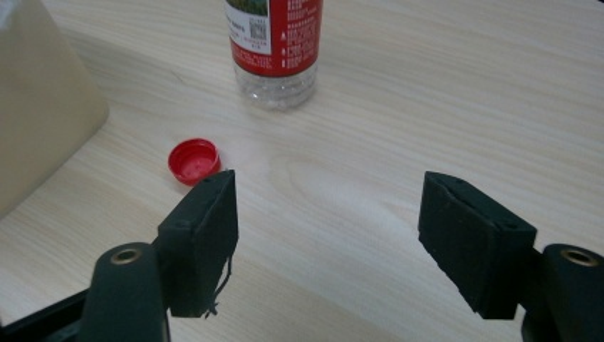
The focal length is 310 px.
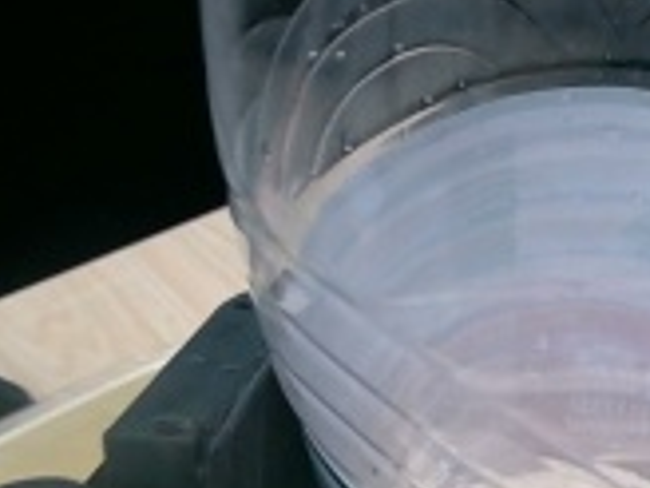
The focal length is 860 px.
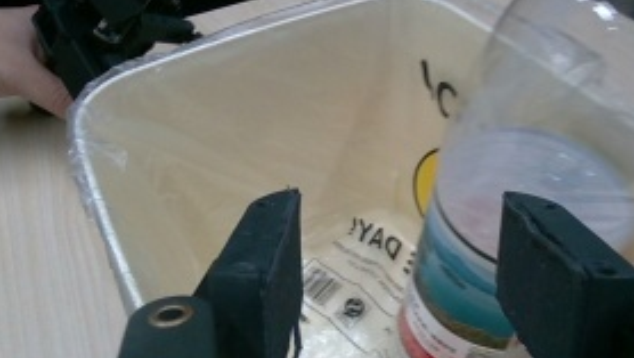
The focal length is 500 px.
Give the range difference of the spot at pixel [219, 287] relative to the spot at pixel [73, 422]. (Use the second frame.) 0.293 m
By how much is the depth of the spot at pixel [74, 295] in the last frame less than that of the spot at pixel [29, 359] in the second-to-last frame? 0.252 m
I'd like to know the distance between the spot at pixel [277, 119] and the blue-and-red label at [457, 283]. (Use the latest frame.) 0.118 m
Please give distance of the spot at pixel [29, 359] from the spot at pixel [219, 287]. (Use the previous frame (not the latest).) 0.115 m
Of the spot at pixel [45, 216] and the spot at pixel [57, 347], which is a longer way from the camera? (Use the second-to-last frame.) the spot at pixel [45, 216]
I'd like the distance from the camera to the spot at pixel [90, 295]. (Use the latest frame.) 0.291 m
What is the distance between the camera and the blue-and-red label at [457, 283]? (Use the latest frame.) 0.155 m
